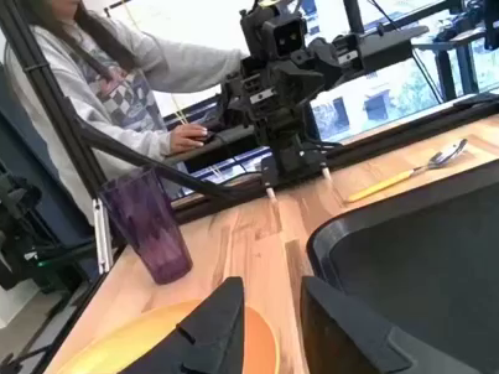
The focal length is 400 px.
How far forward is the tray at x=482, y=259, measured from the fingertips along where the gripper points?
a: 2.3 inches
b: 9.4 inches
c: 4.7 inches
b
Check: the tray at x=482, y=259 lies to the left of the end effector?
a: Yes
b: No
b
